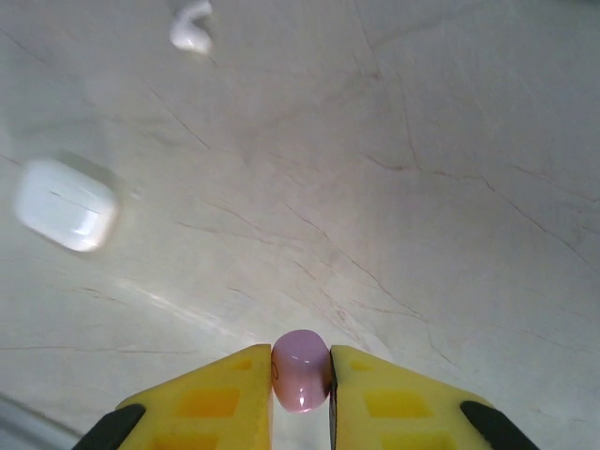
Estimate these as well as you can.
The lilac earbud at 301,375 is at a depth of 82 millimeters.
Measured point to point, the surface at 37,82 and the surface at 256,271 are 188 millimeters apart.
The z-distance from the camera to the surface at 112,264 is 234 millimeters.
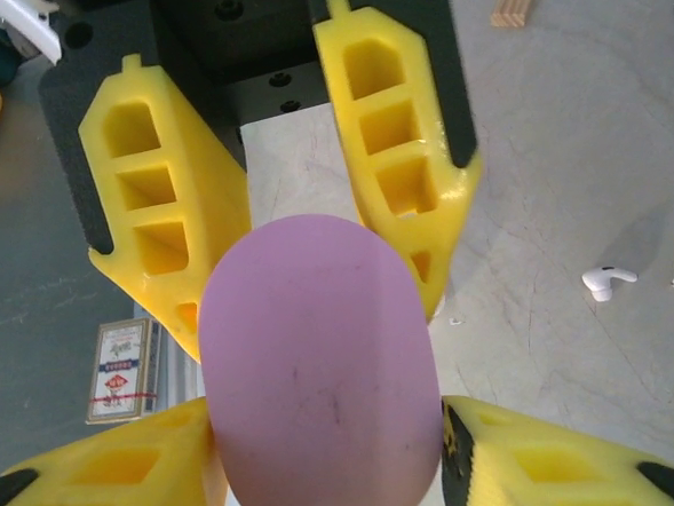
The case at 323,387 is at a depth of 76 millimeters.
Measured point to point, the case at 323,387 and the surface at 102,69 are 73 millimeters apart.
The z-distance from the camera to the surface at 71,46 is 88 millimeters.
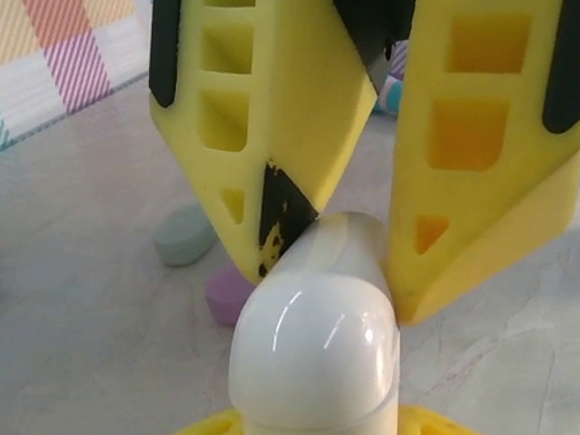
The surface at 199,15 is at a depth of 93 millimeters.
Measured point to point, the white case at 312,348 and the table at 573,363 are 295 millimeters apart.
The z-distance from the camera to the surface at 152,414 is 301 millimeters.
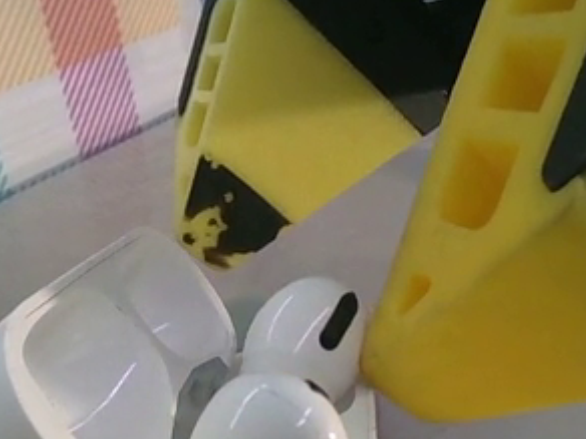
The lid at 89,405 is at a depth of 68 millimeters.
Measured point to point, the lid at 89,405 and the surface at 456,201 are 47 millimeters apart.
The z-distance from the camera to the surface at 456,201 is 92 millimeters.
